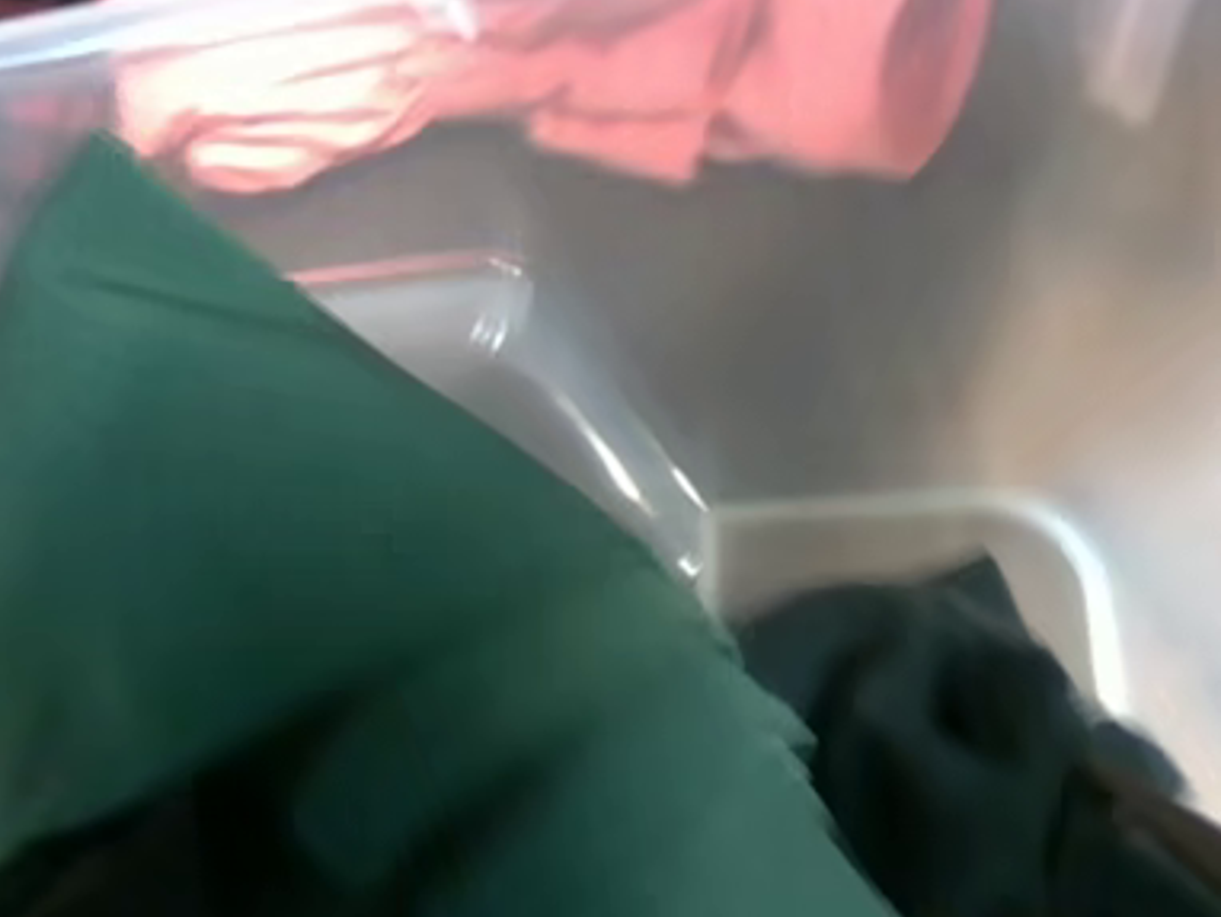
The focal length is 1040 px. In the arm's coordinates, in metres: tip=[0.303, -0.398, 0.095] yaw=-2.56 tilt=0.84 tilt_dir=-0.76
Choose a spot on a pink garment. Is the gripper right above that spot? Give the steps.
Pink garment: at (781, 52)
Going straight down, the gripper lands at: (598, 816)
Offset right in the picture ≈ 0.017 m
Offset up in the picture ≈ 0.149 m
Picture right, in the arm's axes = (cos(yaw), sin(yaw)) = (cos(-2.56), sin(-2.56)) = (-0.836, -0.549)
Picture up, in the arm's axes = (-sin(yaw), cos(yaw)) = (0.549, -0.836)
Move = offset right × picture right + offset up × picture up = 0.017 × (-0.836, -0.549) + 0.149 × (0.549, -0.836) = (0.068, -0.134) m
Goal = tip + move = (0.303, -0.398) + (0.068, -0.134) = (0.371, -0.532) m
Distance to move = √(0.068² + (-0.134)²) = 0.150 m
Lined up (within 0.02 m)? 0.150 ≥ 0.02, so no
